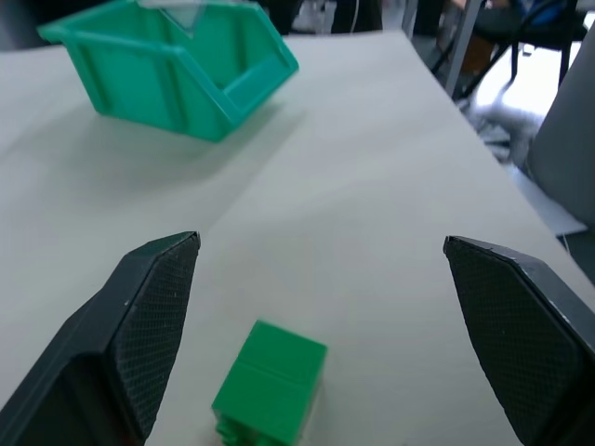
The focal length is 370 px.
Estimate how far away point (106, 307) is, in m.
0.063
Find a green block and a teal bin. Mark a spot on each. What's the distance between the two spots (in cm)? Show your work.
Green block: at (270, 381), depth ≈ 12.9 cm
Teal bin: at (172, 71), depth ≈ 28.4 cm
Gap in the image plane ≈ 19.6 cm
Depth gap = 28.4 - 12.9 = 15.5 cm
Straight-line distance = √(gap in the image plane² + depth gap²) = √(19.6² + 15.5²) = 25.0 cm
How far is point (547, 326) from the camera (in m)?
0.063
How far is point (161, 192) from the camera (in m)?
0.260
